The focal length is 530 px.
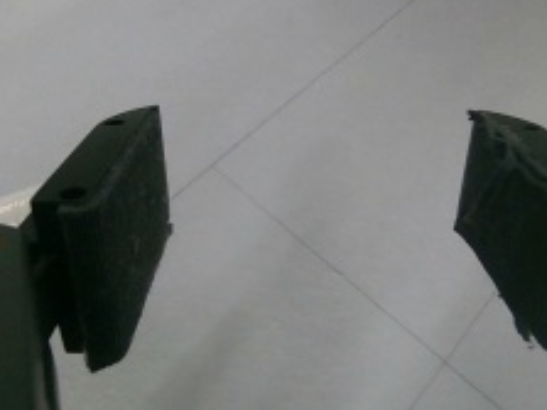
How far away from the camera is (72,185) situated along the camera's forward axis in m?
0.083

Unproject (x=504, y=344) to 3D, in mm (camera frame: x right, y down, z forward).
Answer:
(66, 40, 151)

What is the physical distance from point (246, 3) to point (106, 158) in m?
0.144

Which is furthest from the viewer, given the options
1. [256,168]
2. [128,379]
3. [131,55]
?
[131,55]

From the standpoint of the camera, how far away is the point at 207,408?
13.9 centimetres

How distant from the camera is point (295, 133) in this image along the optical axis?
0.183 meters

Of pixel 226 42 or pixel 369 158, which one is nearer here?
pixel 369 158

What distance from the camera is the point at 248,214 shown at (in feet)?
0.548

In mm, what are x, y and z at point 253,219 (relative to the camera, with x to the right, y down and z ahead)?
(-6, 5, 166)

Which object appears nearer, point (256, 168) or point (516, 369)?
point (516, 369)

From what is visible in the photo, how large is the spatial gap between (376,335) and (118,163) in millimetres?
93

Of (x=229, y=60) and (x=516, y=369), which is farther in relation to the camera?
(x=229, y=60)

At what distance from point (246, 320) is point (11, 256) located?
0.084 meters

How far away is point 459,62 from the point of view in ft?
0.663

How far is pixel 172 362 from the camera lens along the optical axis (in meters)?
0.144

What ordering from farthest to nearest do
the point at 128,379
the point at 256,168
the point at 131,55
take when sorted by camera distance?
the point at 131,55, the point at 256,168, the point at 128,379

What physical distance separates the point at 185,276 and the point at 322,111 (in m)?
0.076

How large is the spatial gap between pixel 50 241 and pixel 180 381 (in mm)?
74

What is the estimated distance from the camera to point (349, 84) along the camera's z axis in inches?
7.68

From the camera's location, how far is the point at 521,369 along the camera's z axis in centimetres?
14.8

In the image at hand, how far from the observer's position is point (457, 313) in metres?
0.155

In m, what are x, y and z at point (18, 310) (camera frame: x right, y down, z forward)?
(-0.032, 0.013, 0.067)

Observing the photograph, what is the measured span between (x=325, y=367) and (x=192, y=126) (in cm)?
9.0
